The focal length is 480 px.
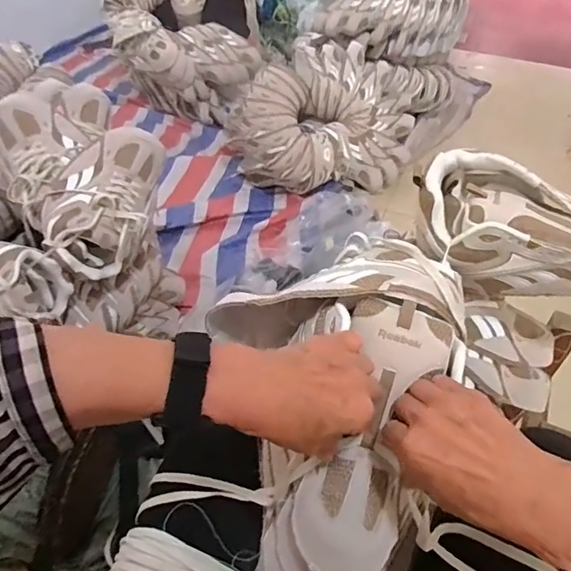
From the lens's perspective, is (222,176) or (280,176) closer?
(280,176)

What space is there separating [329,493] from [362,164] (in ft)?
4.168

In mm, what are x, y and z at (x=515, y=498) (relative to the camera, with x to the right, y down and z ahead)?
(135, 124, 285)

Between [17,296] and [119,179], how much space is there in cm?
24.4

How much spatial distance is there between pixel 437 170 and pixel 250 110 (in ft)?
3.573

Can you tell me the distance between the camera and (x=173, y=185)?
1.631m

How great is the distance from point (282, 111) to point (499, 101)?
1.153m

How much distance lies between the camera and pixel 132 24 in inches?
65.41

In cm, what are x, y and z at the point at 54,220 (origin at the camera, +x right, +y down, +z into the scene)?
(-36.6, -10.4, 76.8)

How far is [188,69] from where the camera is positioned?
169.2 centimetres

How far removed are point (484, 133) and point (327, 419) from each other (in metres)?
1.849

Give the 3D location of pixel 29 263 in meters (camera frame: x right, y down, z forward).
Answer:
(-0.401, -0.034, 0.761)

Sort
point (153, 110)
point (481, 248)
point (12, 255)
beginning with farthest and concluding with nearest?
point (153, 110)
point (12, 255)
point (481, 248)

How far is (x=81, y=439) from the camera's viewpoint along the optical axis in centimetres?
80.3

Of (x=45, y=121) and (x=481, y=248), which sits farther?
(x=45, y=121)

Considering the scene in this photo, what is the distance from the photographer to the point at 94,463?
2.747 ft

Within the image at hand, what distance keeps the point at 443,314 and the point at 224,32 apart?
1773 millimetres

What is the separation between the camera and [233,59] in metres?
1.809

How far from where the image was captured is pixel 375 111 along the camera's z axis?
150.2 centimetres

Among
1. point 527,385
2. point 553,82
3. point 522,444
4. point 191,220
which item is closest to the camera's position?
point 522,444

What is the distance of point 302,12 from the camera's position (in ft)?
7.448

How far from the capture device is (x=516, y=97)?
210.9cm

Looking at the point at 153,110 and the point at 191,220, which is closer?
the point at 191,220
